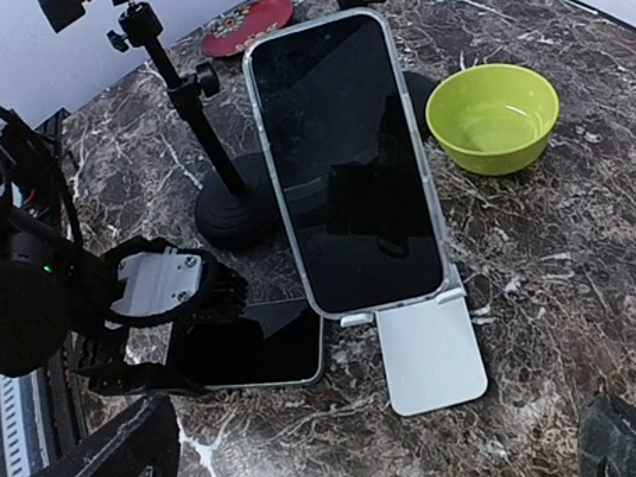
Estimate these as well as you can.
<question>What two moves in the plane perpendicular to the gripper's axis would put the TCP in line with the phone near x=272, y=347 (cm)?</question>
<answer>Left by 8.1 cm; down by 17.8 cm</answer>
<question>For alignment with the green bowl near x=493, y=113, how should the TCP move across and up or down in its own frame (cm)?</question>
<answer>Right by 10.8 cm; down by 4.0 cm</answer>
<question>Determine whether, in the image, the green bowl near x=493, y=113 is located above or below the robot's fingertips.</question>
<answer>Above</answer>
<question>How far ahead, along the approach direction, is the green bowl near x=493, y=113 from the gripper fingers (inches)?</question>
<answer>14.2 in</answer>
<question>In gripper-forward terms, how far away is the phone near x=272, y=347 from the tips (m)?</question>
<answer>0.201 m</answer>
